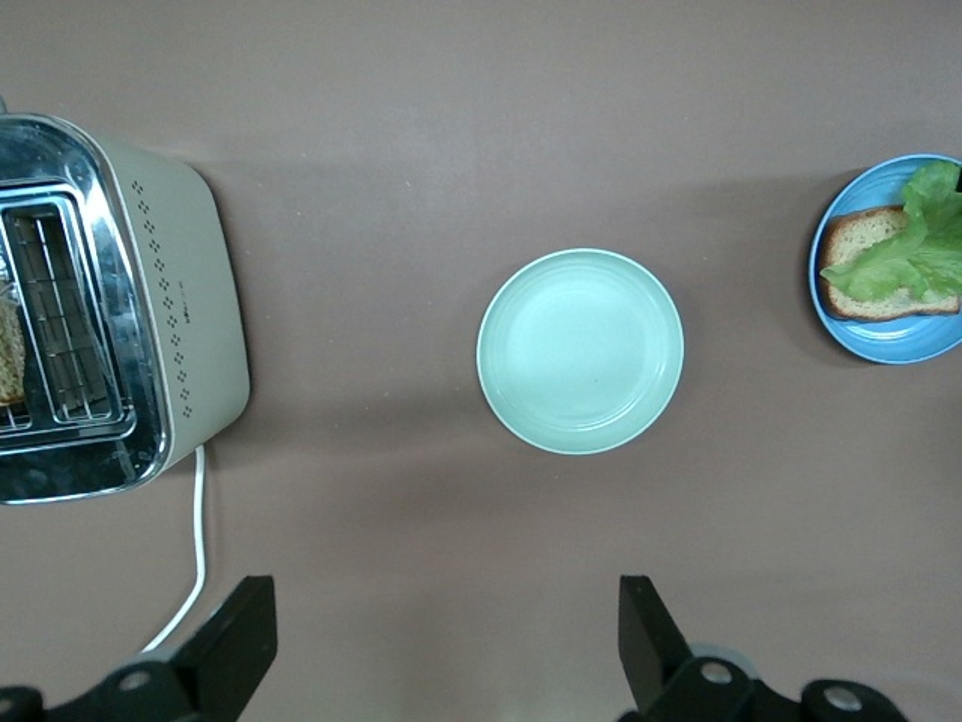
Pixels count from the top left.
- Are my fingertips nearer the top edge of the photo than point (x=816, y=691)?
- Yes.
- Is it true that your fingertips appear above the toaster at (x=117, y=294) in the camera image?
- No.
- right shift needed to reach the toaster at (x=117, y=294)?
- No.
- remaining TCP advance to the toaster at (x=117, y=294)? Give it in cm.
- 21.4 centimetres.
